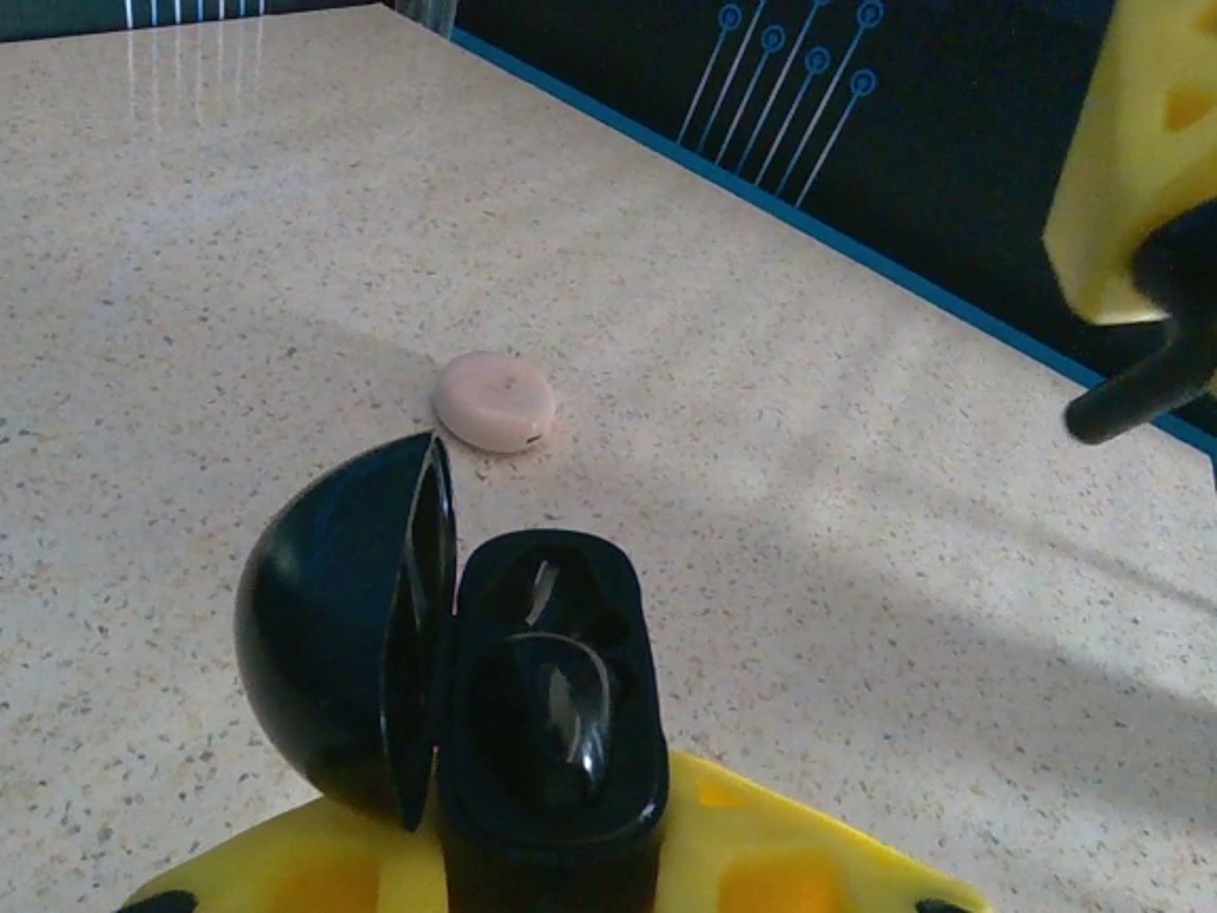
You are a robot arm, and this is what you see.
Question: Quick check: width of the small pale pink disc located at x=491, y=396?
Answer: 4.9 centimetres.

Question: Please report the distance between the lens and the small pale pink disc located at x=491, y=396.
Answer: 32.5 centimetres.

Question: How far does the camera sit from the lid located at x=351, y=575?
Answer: 6.7 centimetres.

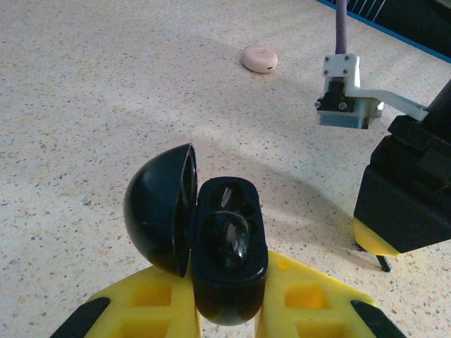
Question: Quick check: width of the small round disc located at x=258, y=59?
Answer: 4.7 centimetres.

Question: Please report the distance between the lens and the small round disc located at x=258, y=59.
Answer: 35.9 centimetres.

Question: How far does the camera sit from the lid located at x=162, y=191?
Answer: 6.6 centimetres.

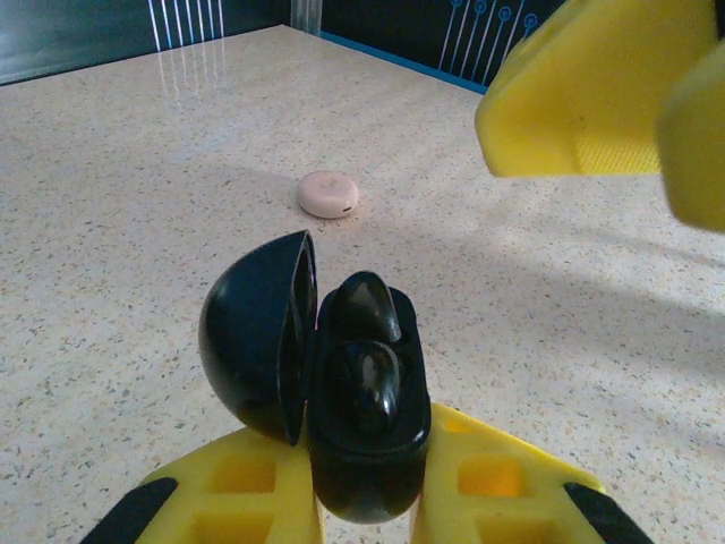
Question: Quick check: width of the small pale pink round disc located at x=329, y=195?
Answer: 4.8 centimetres.

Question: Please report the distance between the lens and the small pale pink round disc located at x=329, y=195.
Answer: 34.3 centimetres.

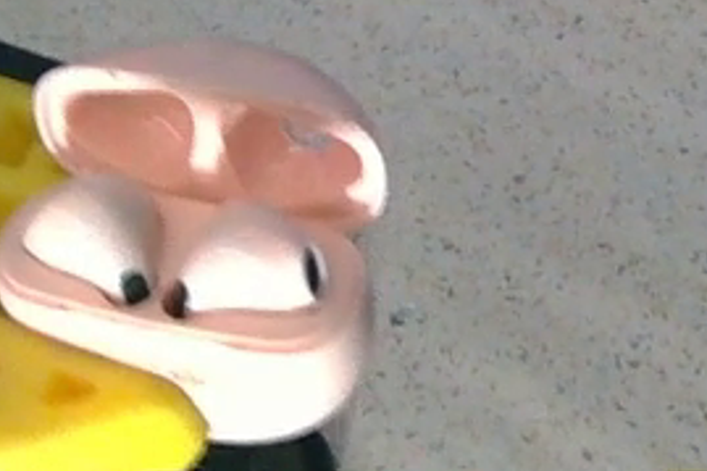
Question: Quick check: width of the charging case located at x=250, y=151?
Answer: 4.1 centimetres.

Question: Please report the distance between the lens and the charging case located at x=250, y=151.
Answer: 13.4 centimetres.

